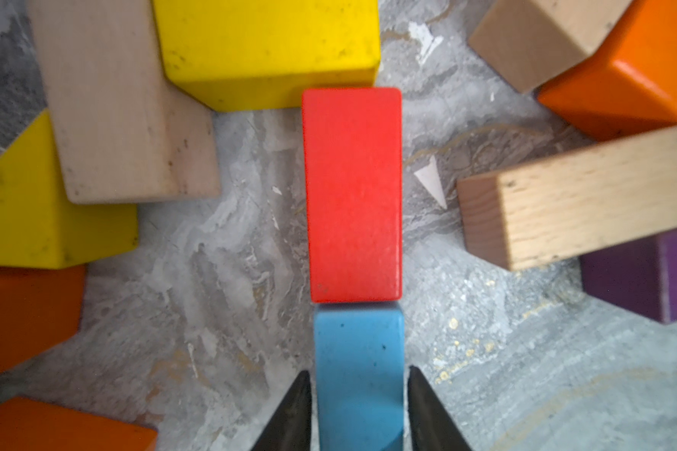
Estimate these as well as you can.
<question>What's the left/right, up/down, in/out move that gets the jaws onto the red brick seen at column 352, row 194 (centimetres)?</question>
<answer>0.2 cm left, then 6.4 cm up, then 0.8 cm forward</answer>
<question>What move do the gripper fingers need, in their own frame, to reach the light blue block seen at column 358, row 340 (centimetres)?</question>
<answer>0.0 cm left, then 2.5 cm up, then 0.6 cm back</answer>
